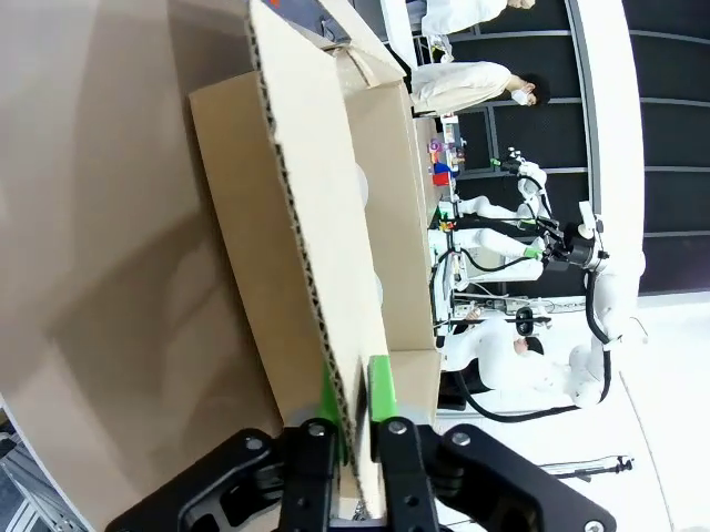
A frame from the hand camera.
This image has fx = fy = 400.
Query: For this photo, is the cardboard box located at (394, 212) or the point at (643, 29) closer to the camera?
Result: The cardboard box located at (394, 212).
Query: how far away is the point at (66, 252) from the camera in this shot
Result: Roughly 0.14 m.
Query: Where along the depth axis is the point at (595, 110), counting from the camera?
Result: Roughly 3.78 m.
Query: Say the depth of the point at (647, 397).
Result: Roughly 3.24 m.
Query: Given the point at (447, 368) and the point at (666, 67), return the one closer to the camera.
Result: The point at (447, 368).
Query: Find the distance between the point at (509, 139) and the cardboard box located at (394, 212).
Result: Roughly 4.71 m.
